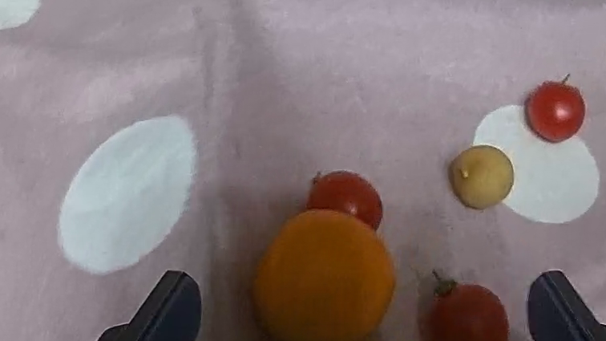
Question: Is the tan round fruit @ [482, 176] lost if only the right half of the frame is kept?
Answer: no

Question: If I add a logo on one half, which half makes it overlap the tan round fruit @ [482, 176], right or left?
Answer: right

